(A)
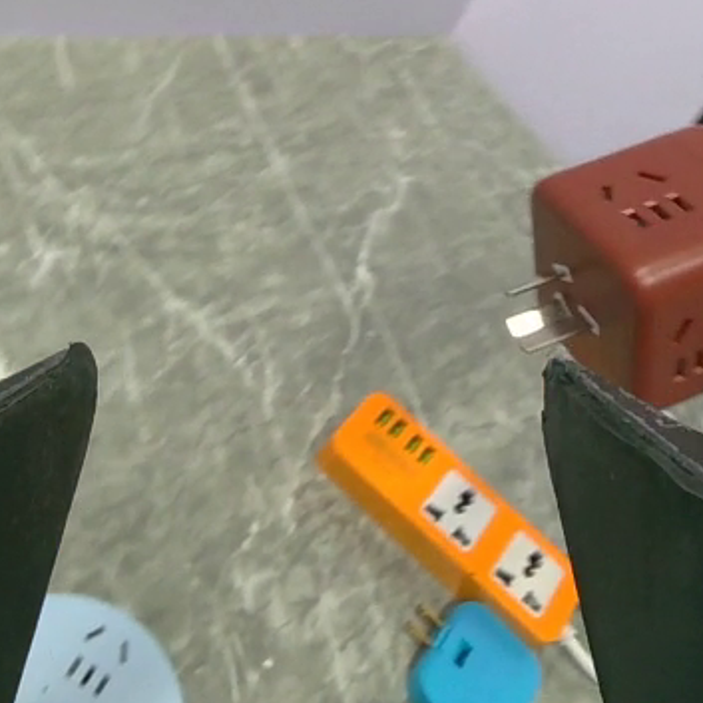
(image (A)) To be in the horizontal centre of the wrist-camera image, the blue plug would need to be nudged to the left.
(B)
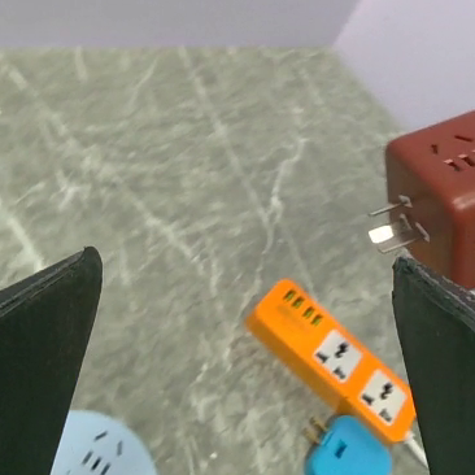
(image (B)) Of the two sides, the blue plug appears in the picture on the right.
